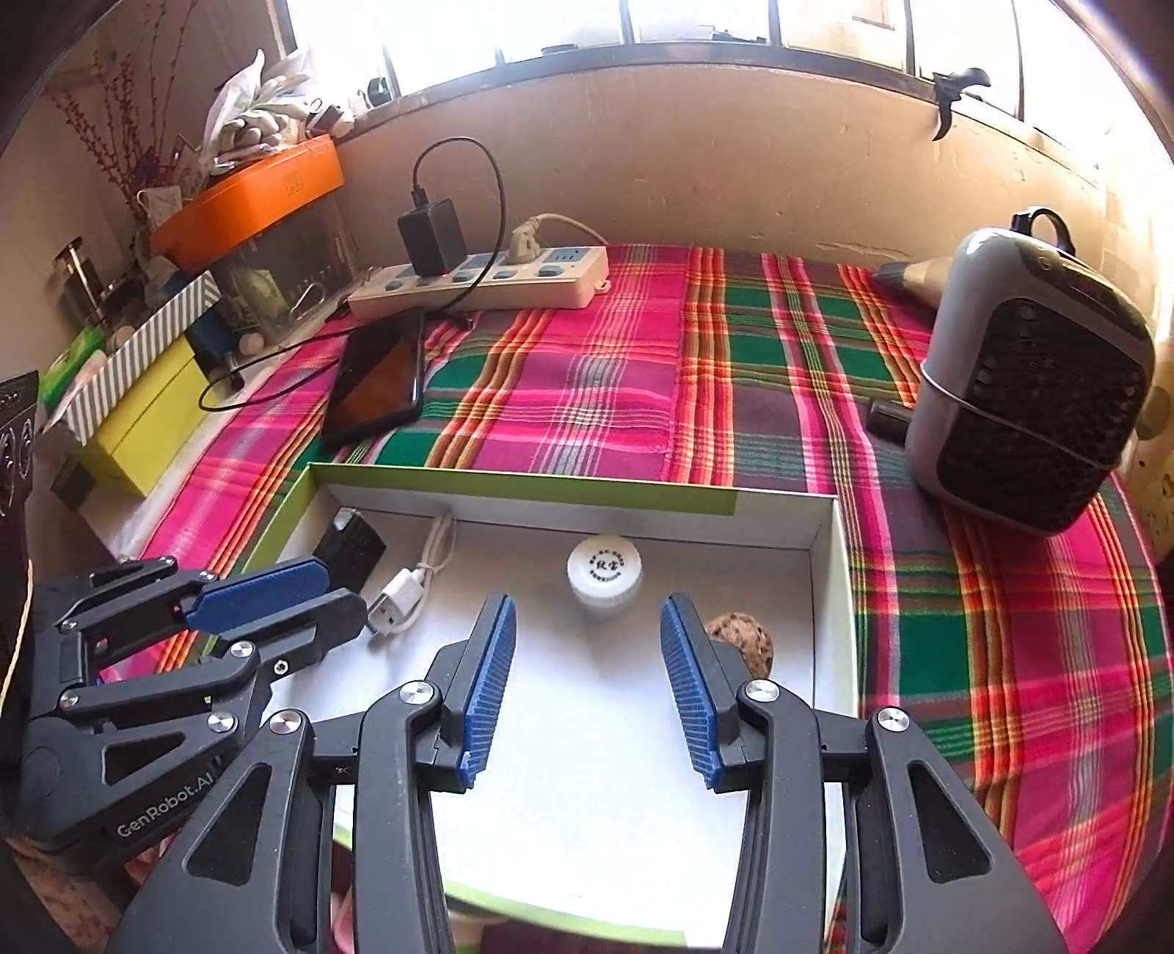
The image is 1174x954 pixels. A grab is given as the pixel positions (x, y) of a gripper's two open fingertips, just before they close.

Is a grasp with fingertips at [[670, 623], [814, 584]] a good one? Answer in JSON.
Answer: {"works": false, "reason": "misses"}

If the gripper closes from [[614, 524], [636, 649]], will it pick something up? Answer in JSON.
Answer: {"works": false, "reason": "blocked"}

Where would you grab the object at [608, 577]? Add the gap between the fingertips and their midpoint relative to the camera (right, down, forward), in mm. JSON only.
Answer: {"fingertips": [[558, 597], [654, 568]], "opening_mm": 39, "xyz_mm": [9, 35, 172]}

